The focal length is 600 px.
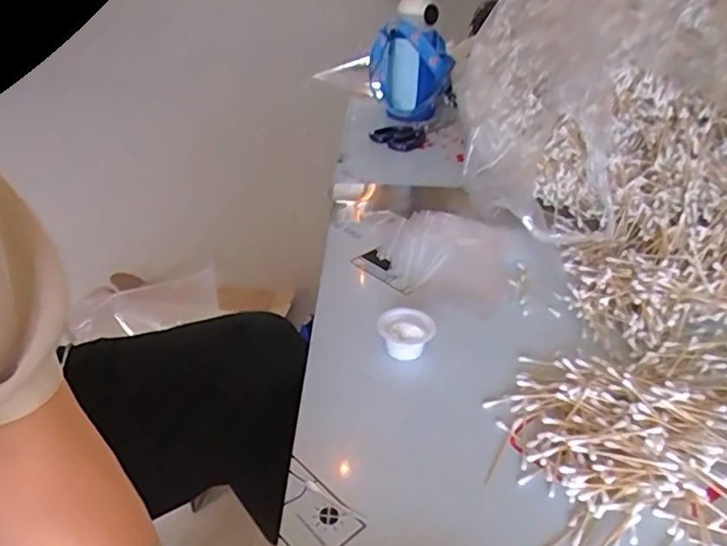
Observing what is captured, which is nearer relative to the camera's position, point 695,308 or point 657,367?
point 657,367

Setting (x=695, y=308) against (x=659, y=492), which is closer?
(x=659, y=492)

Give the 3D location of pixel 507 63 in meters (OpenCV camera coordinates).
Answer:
(0.201, -0.292, 0.835)

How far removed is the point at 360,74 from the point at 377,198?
0.364 metres

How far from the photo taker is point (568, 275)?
668 mm

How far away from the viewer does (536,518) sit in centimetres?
43.4

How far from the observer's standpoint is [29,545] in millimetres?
273

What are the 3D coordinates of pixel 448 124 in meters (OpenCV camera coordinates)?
(0.158, -0.275, 1.113)

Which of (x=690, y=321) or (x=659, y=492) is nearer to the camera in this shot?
(x=659, y=492)

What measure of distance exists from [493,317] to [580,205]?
0.257 metres

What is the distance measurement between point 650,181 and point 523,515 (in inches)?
18.17

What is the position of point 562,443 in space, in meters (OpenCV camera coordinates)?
(0.155, 0.133, 0.467)

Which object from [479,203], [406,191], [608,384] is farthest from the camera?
[406,191]

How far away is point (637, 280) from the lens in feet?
1.982

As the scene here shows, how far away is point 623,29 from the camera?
0.728 m

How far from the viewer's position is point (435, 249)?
69.7cm

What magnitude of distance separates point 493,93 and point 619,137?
0.591 feet

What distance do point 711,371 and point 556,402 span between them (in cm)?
16.3

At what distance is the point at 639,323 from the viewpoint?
0.588 meters

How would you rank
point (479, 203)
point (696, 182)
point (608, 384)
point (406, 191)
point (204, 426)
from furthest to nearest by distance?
point (406, 191) > point (479, 203) > point (696, 182) > point (204, 426) > point (608, 384)

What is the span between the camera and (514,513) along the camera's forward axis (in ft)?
1.438

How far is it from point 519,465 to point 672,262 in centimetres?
33.3

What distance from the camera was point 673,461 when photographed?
17.57 inches
